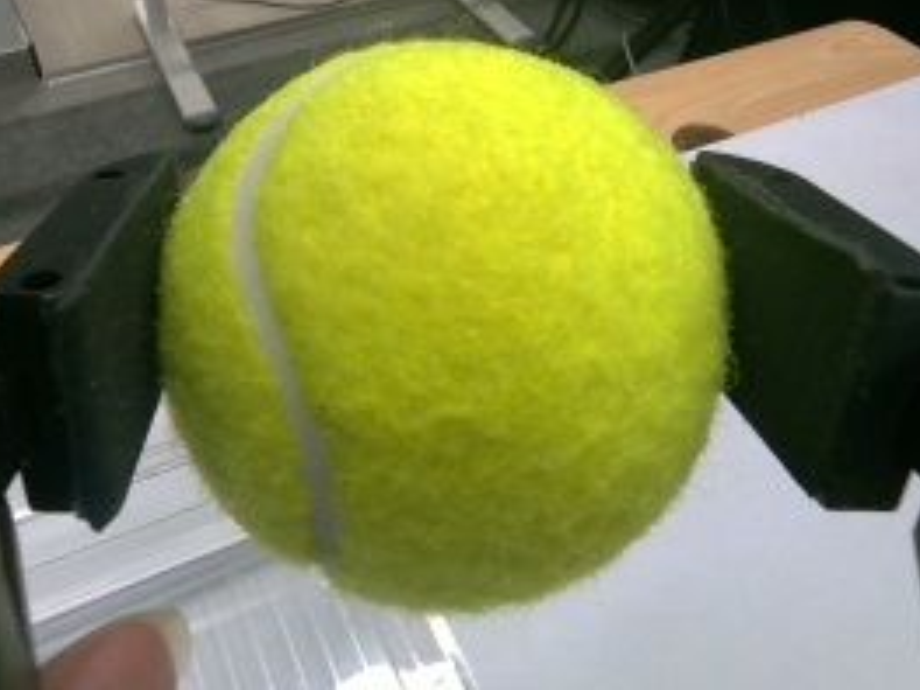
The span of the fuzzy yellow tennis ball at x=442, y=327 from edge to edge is sixty-eight millimetres.
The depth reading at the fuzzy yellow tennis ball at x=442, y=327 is seventy-seven millimetres.
